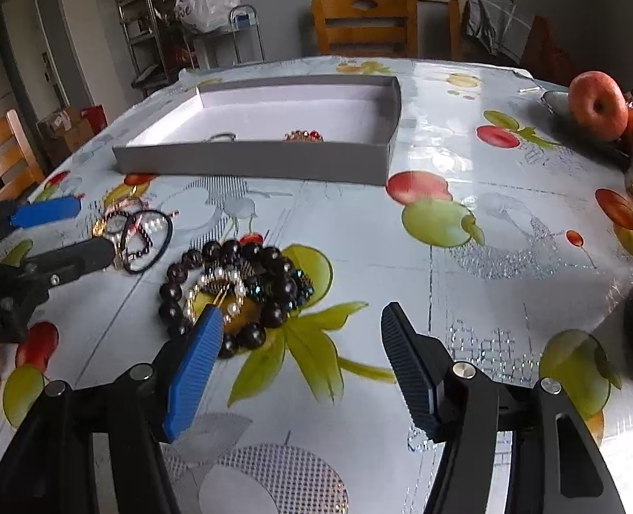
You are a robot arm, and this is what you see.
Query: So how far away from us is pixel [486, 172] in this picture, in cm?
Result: Approximately 23.9 cm
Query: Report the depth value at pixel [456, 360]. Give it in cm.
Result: Approximately 13.7 cm
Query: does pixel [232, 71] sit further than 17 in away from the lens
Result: Yes
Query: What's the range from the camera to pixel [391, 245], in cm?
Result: Approximately 19.4 cm
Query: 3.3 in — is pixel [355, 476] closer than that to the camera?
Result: No
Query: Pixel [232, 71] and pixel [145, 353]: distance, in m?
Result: Approximately 0.624 m
